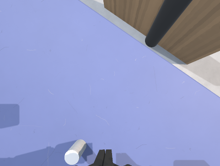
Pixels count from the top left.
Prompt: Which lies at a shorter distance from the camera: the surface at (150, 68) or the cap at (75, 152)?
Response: cap at (75, 152)

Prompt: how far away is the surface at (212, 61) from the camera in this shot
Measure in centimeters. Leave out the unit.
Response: 81.4

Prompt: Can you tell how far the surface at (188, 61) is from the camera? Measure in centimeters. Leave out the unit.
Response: 78.9

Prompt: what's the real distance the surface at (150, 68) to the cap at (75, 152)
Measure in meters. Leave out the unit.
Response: 0.135

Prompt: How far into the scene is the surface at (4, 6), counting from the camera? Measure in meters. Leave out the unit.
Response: 0.184

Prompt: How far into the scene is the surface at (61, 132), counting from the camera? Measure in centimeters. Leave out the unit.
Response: 16.4

